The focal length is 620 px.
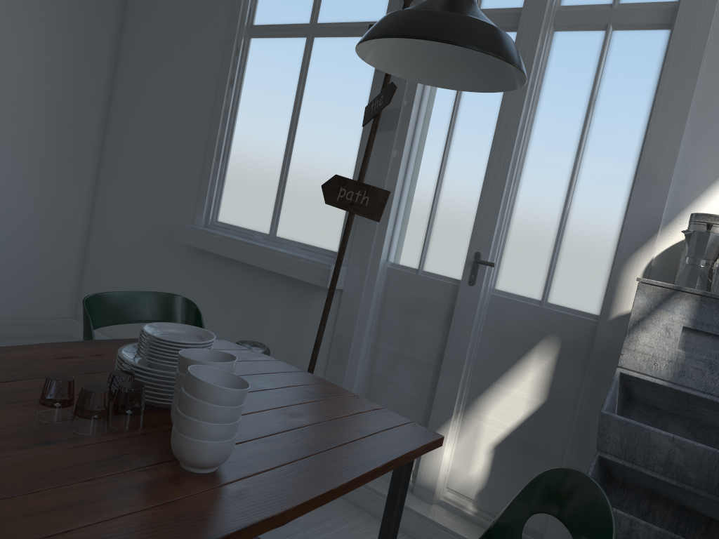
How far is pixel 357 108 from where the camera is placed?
148 inches

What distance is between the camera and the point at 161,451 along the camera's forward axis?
141 cm

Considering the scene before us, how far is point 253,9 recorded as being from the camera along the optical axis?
171 inches

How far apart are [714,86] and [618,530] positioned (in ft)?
5.93

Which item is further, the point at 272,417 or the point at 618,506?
the point at 618,506

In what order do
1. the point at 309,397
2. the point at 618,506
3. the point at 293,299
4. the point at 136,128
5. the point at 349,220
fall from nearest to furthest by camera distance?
the point at 309,397 < the point at 618,506 < the point at 349,220 < the point at 293,299 < the point at 136,128

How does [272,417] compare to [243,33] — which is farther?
[243,33]

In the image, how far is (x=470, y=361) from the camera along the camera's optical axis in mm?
3195

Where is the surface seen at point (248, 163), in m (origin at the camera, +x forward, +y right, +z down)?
(4.32, -0.77, -0.82)

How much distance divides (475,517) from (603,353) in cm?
107

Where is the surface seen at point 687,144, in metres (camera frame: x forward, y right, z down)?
(2.62, 1.38, -0.57)

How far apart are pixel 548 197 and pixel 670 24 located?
898 mm

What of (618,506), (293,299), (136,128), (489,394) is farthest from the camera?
(136,128)

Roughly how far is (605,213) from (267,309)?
7.10ft

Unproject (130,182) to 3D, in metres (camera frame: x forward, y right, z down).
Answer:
(5.06, -1.86, -0.80)

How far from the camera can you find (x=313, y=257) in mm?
3856

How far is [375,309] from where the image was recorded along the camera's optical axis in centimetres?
360

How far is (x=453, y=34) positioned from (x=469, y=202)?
135cm

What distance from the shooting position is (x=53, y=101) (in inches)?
195

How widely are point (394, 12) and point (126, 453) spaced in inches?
65.7

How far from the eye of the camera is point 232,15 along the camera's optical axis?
14.4 feet

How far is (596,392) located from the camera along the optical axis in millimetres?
2783

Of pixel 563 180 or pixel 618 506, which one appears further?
pixel 563 180
